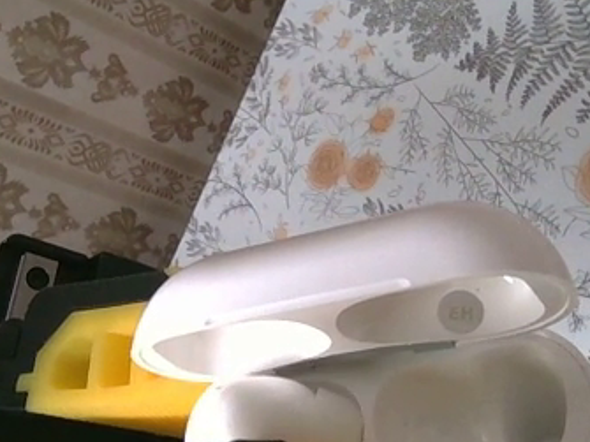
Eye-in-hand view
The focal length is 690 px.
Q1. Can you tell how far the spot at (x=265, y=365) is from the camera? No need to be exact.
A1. 10 centimetres

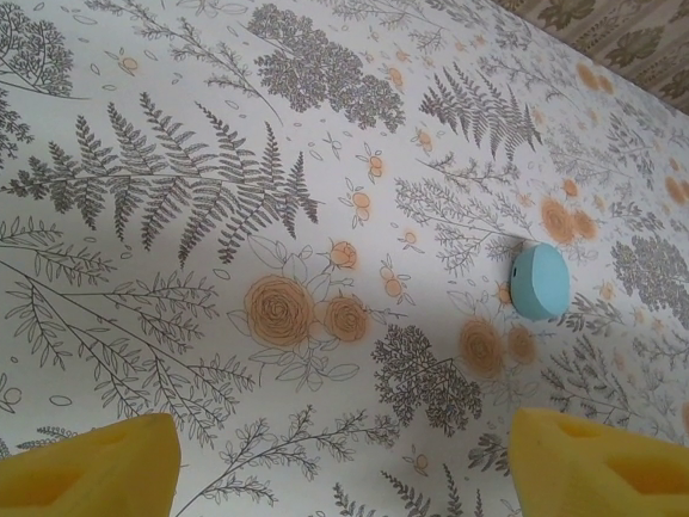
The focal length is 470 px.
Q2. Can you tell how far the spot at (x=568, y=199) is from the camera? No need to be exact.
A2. 45 centimetres

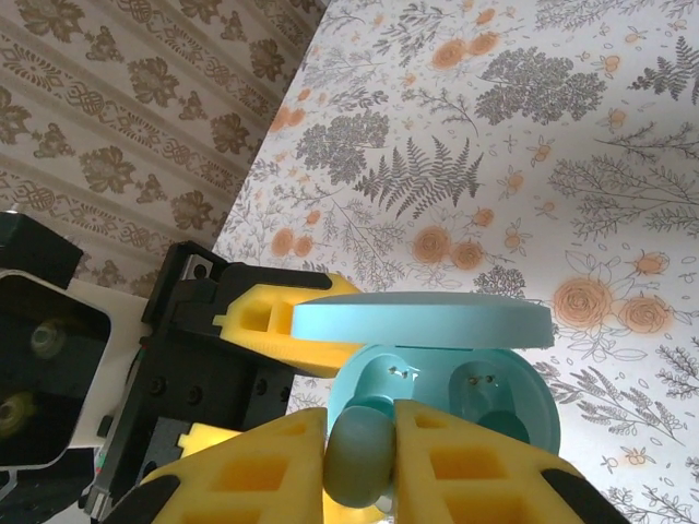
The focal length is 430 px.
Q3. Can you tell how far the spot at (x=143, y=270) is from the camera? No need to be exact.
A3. 66 centimetres

